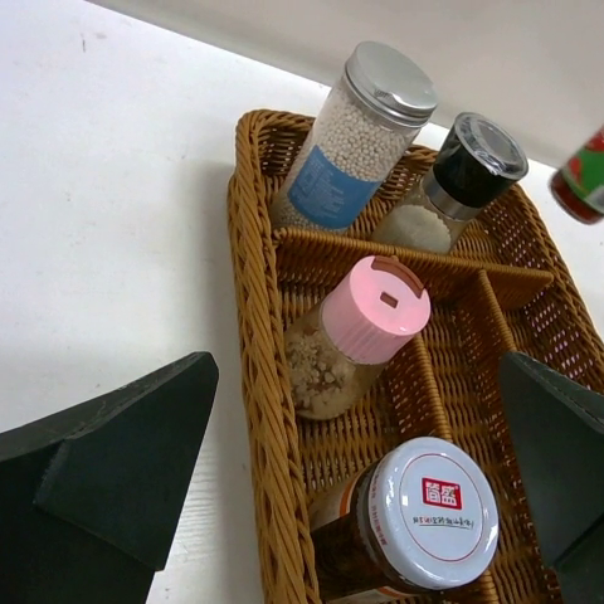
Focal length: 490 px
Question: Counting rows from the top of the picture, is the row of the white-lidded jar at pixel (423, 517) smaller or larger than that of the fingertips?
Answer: larger

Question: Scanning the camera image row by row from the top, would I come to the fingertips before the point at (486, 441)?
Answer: yes

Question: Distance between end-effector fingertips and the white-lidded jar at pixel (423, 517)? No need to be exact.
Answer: approx. 9 cm

